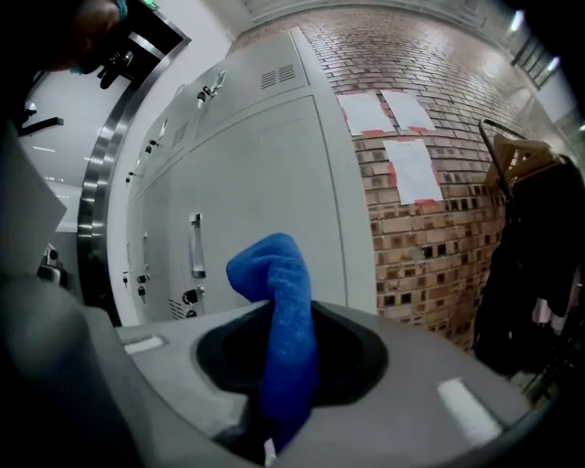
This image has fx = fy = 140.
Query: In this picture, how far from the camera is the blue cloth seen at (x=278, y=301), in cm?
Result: 9.1 centimetres.
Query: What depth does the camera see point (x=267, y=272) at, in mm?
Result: 108 millimetres.
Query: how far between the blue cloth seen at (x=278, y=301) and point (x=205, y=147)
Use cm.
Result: 29.2 centimetres.
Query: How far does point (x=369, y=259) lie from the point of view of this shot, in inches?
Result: 5.1 inches.
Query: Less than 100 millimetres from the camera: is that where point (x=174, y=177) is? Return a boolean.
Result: False
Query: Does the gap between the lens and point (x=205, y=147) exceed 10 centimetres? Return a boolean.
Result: True
